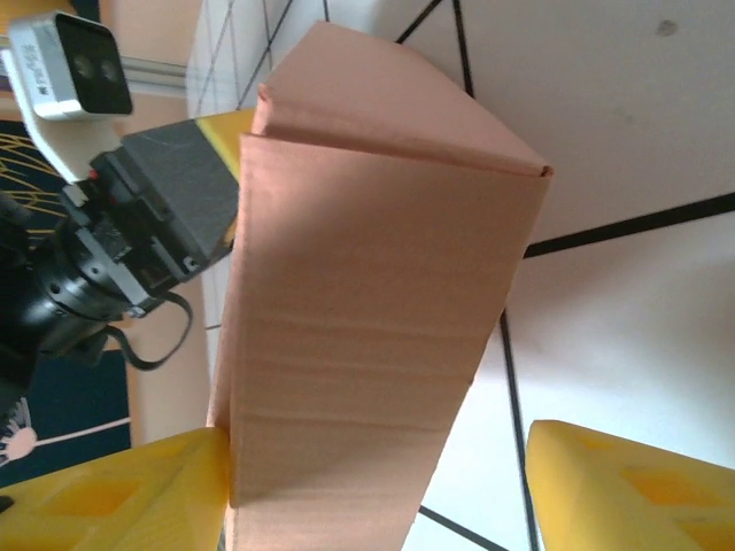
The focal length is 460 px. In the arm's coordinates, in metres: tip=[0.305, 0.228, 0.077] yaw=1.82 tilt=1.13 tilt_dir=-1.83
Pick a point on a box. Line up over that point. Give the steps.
Box: pixel (368, 264)
Where the gripper would land: (377, 447)
Offset right in the image ~ 0.022 m
Offset up in the image ~ 0.037 m
Image right, in the arm's axes = (cos(yaw), sin(yaw)) = (cos(1.82), sin(1.82)) = (-0.247, 0.969)
Image up, in the arm's axes = (-sin(yaw), cos(yaw)) = (-0.969, -0.247)
Move = offset right * image right + offset up * image up = 0.022 * (-0.247, 0.969) + 0.037 * (-0.969, -0.247) = (-0.041, 0.012) m
Target = tip + move = (0.305, 0.228) + (-0.041, 0.012) = (0.264, 0.240) m
Distance to move = sqrt((-0.041)**2 + 0.012**2) = 0.043 m
Lined up already (within 0.02 m)? 0.043 >= 0.02, so no
